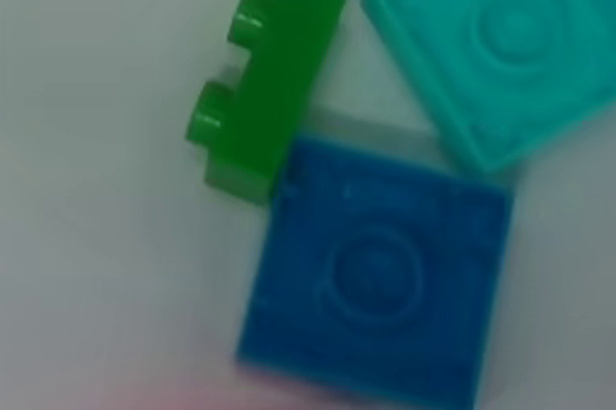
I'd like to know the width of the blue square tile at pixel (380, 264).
Around 31 mm
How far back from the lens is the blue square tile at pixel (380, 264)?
Around 198 mm
